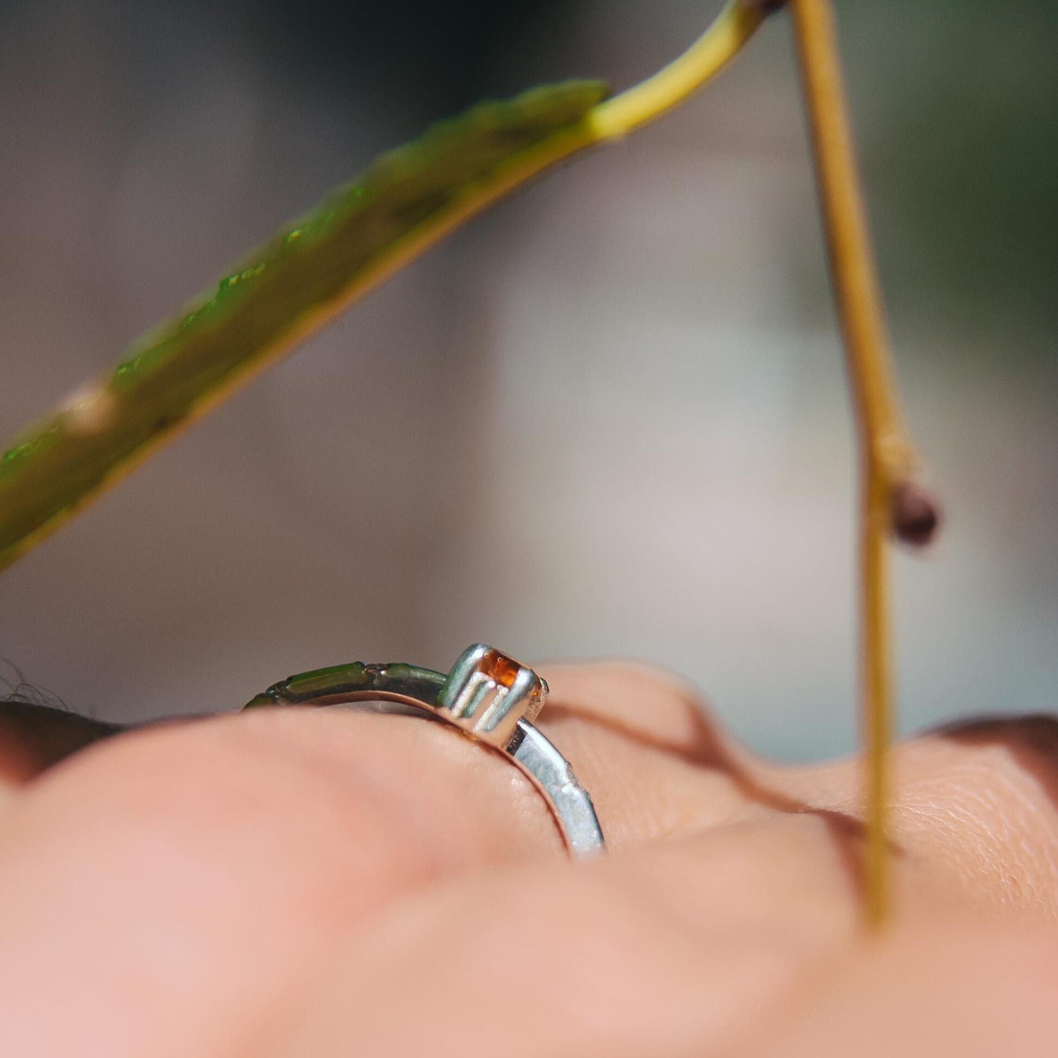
From the lens, the prong setting is about 11.0 centimetres away.
